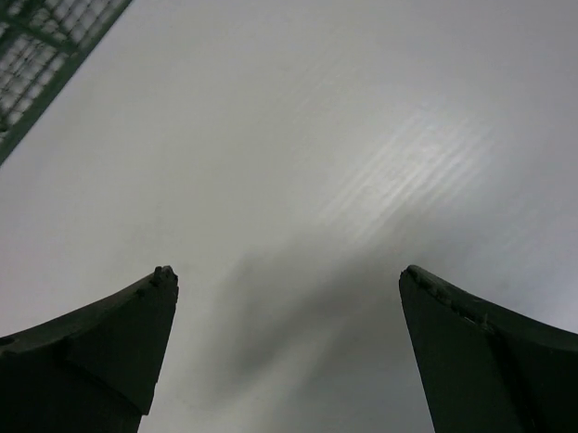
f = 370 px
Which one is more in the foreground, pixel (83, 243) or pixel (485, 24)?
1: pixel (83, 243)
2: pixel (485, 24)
2
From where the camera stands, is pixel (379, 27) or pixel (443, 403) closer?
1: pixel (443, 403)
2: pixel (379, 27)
1
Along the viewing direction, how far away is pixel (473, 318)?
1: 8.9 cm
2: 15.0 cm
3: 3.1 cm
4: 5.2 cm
1
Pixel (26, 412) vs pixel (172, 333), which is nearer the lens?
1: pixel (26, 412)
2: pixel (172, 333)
1
